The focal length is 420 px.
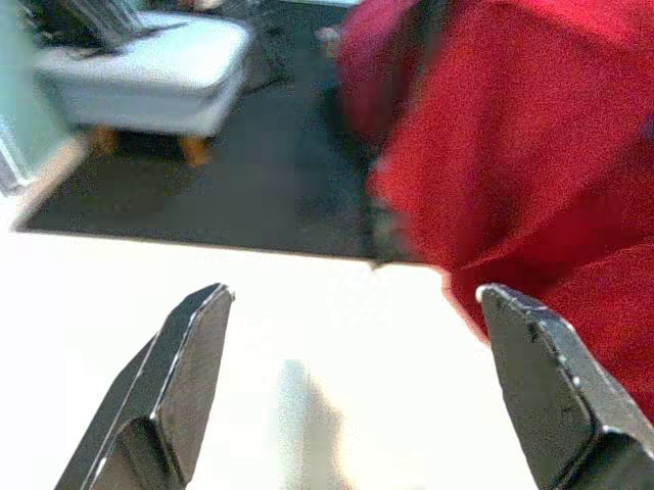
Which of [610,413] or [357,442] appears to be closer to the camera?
[610,413]

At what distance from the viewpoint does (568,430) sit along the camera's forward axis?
0.236 feet

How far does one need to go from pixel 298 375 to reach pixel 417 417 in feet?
0.90

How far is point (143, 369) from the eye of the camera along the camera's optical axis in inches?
2.90

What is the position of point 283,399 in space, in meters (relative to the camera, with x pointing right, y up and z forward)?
(-0.100, -0.337, 0.896)

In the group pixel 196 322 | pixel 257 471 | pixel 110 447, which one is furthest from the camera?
pixel 257 471

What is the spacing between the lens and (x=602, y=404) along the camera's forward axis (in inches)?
2.62

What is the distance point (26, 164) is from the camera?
3.797 feet

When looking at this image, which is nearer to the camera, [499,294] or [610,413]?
[610,413]

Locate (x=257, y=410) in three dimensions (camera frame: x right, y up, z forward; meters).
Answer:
(-0.154, -0.353, 0.875)

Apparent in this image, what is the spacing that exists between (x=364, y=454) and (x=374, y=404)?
10.7 cm

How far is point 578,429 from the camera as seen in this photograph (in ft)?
0.23

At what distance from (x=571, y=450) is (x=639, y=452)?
0.01m

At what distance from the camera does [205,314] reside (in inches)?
3.56

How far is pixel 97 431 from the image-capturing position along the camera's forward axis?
0.213 feet

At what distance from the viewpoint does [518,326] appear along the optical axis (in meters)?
0.09

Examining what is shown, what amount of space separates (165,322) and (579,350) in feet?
0.27

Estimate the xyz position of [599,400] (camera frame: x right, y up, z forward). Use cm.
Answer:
(4.4, -2.6, 6.7)

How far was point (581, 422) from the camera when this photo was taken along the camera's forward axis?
0.07 meters

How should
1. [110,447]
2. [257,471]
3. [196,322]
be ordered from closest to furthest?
[110,447], [196,322], [257,471]

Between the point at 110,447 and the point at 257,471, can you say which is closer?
the point at 110,447
